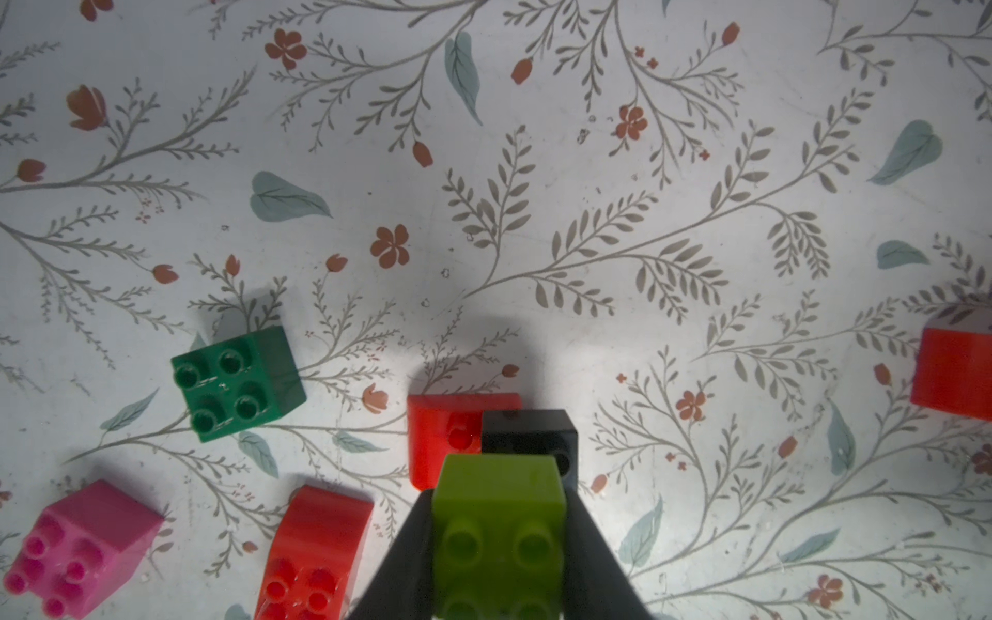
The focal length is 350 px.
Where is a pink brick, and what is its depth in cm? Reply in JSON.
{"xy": [91, 537], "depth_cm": 12.9}
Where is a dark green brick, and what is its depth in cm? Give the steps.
Pixel: (239, 384)
Opposite edges: (224, 341), (252, 427)
Apparent size = sqrt((252 - 224)^2 + (427 - 341)^2) = 90 px
Actual size ≈ 3.0 cm
Depth = focal length * actual size / apparent size = 350 * 3.0 / 90 = 11.7 cm
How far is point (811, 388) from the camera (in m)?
0.15
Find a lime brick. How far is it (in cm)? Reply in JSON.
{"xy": [497, 509], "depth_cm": 7.8}
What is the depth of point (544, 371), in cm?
14.7
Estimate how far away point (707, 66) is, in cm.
13.9
